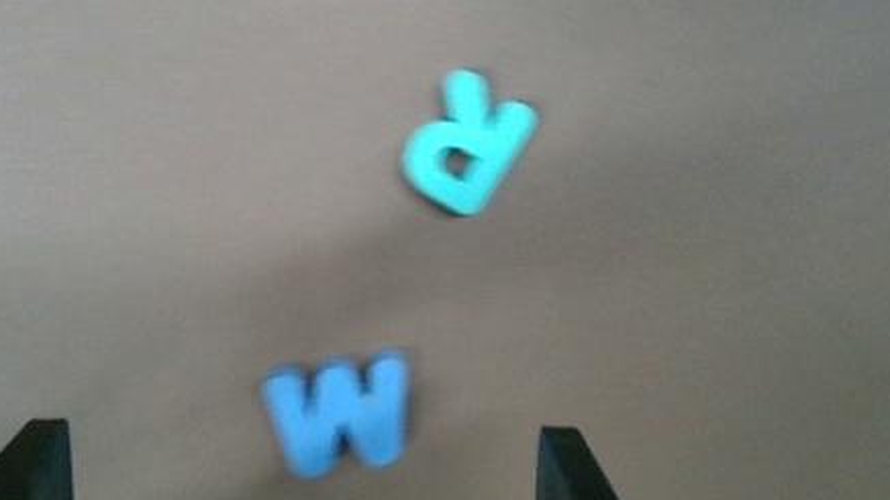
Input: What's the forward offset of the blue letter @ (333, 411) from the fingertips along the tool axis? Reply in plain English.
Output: The remaining forward travel before the fingers are even with the blue letter @ (333, 411) is 5.5 cm.
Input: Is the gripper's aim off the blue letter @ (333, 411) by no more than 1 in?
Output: yep
